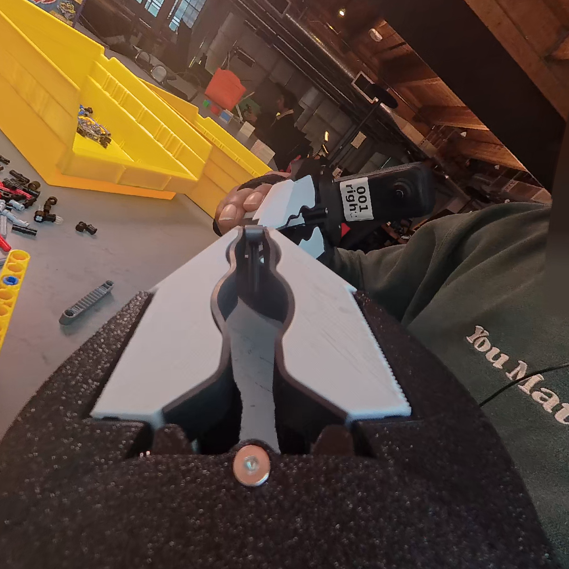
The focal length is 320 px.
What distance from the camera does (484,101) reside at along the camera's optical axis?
12.355 feet

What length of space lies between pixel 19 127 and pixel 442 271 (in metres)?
0.485

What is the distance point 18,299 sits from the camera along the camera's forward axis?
194 mm

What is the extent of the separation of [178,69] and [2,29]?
13.886 feet

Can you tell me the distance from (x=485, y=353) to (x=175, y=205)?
0.415m

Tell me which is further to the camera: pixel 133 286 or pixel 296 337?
pixel 133 286

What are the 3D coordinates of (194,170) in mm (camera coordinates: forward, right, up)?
(452, -135, 171)

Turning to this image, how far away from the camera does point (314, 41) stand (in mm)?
4697

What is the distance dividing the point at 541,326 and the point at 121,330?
29.4cm

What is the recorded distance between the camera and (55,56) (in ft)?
1.425

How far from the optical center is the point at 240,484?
52 mm

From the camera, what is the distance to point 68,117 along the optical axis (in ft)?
0.853

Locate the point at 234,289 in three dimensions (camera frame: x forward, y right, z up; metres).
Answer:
(0.103, -0.017, -0.001)

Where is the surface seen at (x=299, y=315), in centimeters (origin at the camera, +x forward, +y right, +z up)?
(8.9, 0.4, -0.8)

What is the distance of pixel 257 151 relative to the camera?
969 millimetres

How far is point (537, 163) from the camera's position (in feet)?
13.725

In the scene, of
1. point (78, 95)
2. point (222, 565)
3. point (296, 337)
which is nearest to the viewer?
point (222, 565)

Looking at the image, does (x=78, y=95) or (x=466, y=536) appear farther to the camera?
(x=78, y=95)

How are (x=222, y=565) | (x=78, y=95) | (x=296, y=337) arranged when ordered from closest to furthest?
1. (x=222, y=565)
2. (x=296, y=337)
3. (x=78, y=95)

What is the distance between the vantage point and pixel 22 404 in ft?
0.514

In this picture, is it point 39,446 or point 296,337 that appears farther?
point 296,337

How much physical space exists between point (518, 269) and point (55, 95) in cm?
44.9

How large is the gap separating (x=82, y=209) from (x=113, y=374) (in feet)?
1.003
